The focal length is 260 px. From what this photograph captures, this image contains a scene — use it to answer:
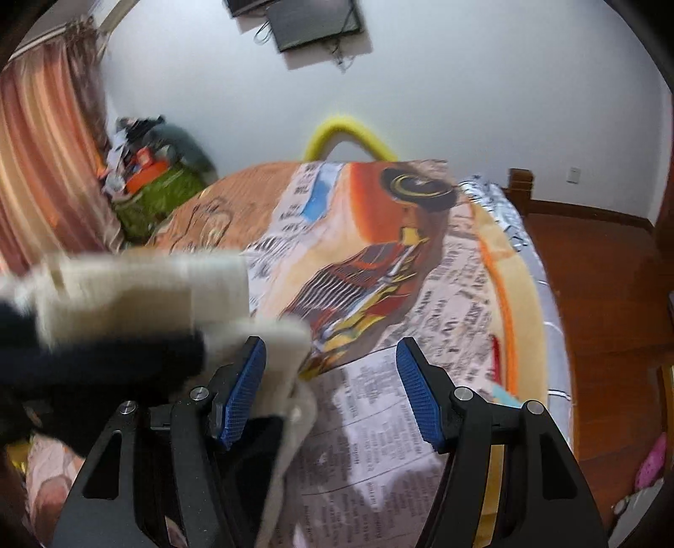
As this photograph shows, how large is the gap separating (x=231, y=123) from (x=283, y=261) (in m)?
1.349

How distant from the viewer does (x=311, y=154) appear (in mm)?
1244

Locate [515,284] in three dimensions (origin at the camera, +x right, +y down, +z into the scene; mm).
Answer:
(235, 5, 266)

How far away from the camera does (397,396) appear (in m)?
0.170

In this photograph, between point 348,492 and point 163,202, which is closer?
point 348,492

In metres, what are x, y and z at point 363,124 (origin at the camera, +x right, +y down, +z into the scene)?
(0.166, -0.748, 1.080)

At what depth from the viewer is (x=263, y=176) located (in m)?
0.620

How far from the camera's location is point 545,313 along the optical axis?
0.234m

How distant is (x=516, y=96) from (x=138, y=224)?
2257 mm

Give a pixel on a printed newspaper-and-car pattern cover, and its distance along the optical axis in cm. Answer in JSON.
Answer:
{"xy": [379, 261], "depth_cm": 33.5}

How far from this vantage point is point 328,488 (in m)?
0.131

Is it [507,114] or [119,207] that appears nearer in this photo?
[507,114]

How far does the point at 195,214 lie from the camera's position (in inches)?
23.54

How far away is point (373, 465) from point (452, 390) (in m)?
0.104

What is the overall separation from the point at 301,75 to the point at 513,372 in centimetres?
134.1

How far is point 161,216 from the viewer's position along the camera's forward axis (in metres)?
1.028

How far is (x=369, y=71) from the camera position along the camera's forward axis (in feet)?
2.873

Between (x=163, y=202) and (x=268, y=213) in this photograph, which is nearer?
(x=268, y=213)

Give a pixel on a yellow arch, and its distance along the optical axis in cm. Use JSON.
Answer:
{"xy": [343, 124], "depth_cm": 108.5}
